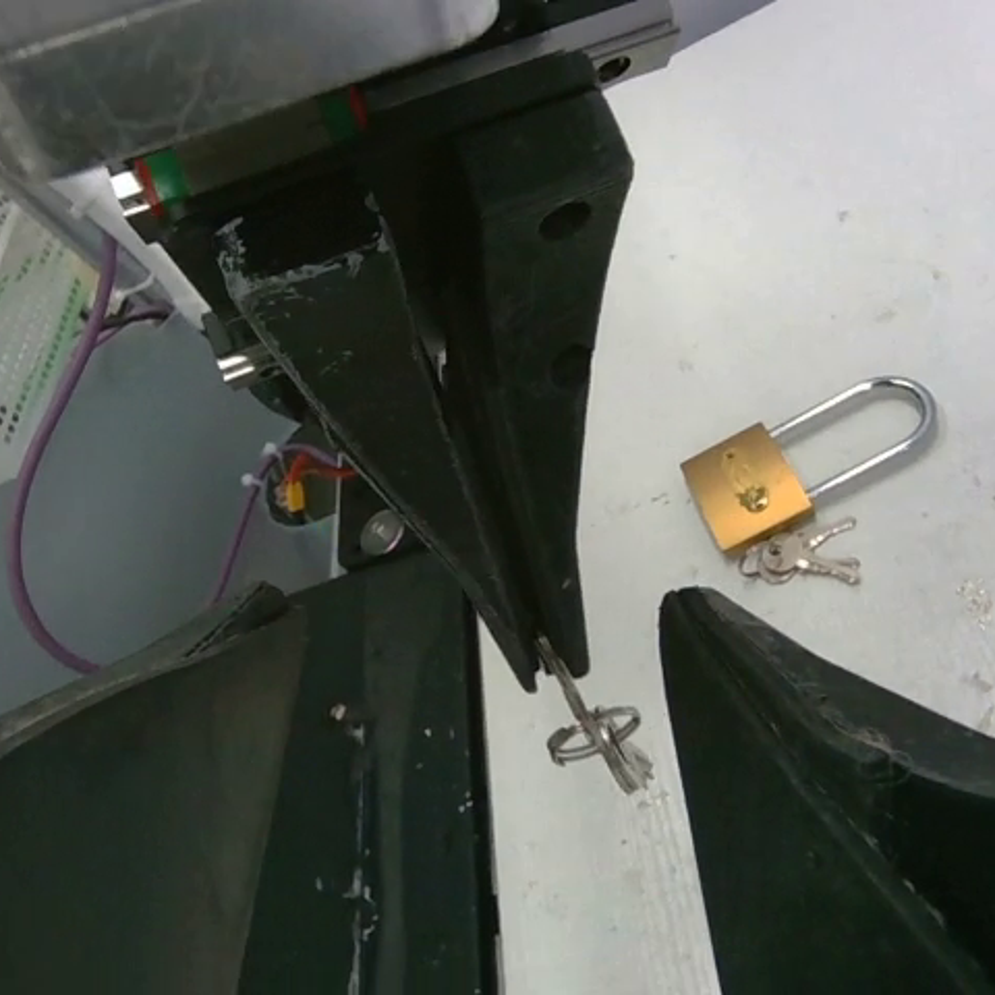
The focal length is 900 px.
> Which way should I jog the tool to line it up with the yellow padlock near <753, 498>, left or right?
Right.
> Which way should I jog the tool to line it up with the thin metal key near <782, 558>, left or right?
Right.
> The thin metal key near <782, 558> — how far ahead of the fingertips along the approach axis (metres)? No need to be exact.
0.16 m.
